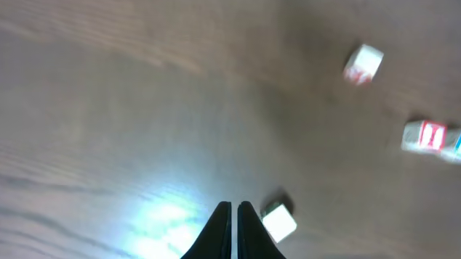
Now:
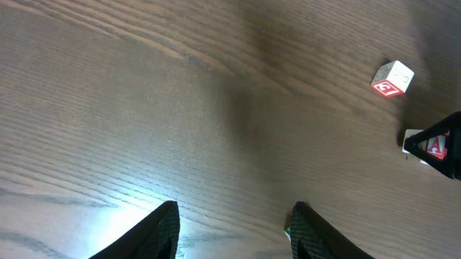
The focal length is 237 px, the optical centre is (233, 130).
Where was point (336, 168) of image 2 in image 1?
[310, 154]
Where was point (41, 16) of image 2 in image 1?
[50, 40]
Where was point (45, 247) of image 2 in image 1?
[58, 225]
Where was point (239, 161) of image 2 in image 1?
[215, 150]
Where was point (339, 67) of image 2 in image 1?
[309, 58]
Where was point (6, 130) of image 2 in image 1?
[28, 132]
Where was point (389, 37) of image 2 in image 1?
[362, 23]
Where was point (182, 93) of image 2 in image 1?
[162, 93]
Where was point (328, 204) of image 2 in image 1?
[303, 189]
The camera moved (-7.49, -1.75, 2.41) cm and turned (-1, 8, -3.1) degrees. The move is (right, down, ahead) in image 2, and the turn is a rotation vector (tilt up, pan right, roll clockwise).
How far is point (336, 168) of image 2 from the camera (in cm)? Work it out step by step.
Match in image 1: (310, 154)
Lens distortion: small
Without the rotation = (310, 154) rotated by (1, -8, 3.1) degrees = (273, 152)
Parallax in x = 273 - 336 = -63 px
Pixels from centre = 273 - 233 = 40 px
Depth = (focal length * move right - pixels from centre * move ahead) / parallax = (237 * (-7.49) - 40 * 2.41) / (-63) = (-1775.13 - 96.4) / (-63) = -1871.53 / (-63) = 29.7 cm
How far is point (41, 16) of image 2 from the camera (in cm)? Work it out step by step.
Match in image 1: (50, 40)
Lens distortion: small
Without the rotation = (50, 40) rotated by (1, -8, 3.1) degrees = (-5, 11)
Parallax in x = -5 - 41 = -46 px
Pixels from centre = -5 - 233 = -238 px
Depth = (focal length * move right - pixels from centre * move ahead) / parallax = (237 * (-7.49) - (-238) * 2.41) / (-46) = (-1775.13 - (-573.58)) / (-46) = -1201.55 / (-46) = 26.1 cm
